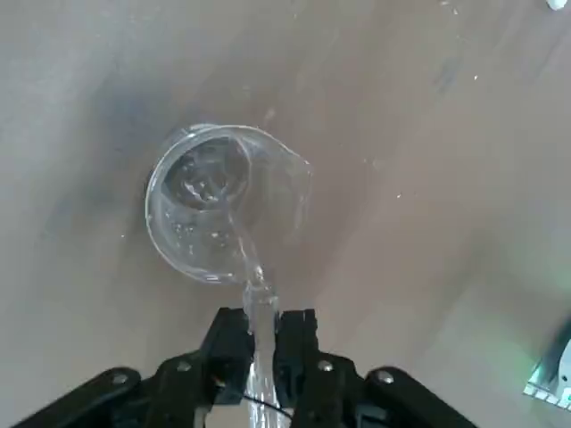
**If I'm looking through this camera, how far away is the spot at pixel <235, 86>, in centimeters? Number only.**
24.0

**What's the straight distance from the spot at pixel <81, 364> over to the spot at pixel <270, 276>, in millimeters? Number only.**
159

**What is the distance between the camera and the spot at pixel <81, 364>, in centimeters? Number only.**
26.0

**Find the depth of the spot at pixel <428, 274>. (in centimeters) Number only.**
36.3

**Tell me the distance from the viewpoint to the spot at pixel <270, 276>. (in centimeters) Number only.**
29.6

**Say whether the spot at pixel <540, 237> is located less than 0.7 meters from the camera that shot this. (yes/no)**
Yes.

